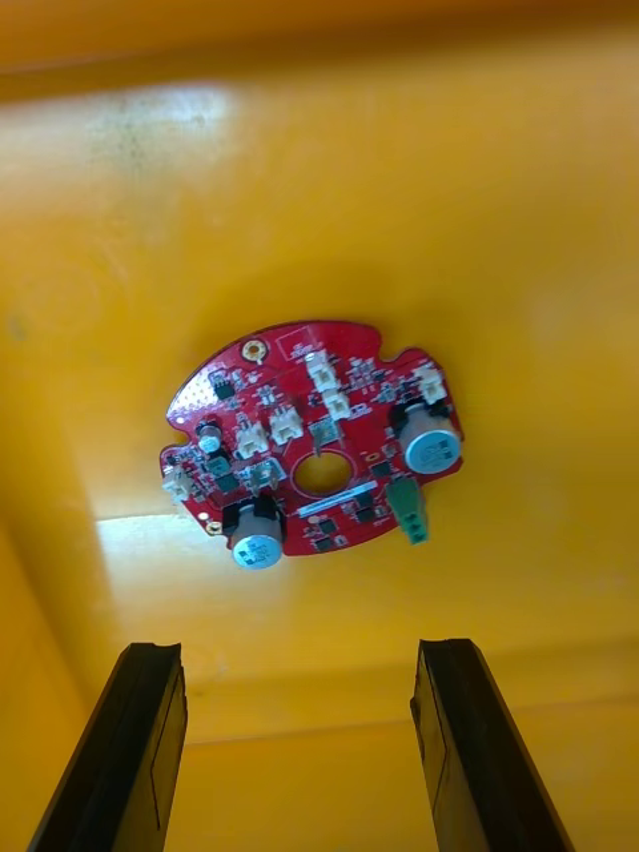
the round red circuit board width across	9.3 cm
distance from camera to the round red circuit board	16.4 cm
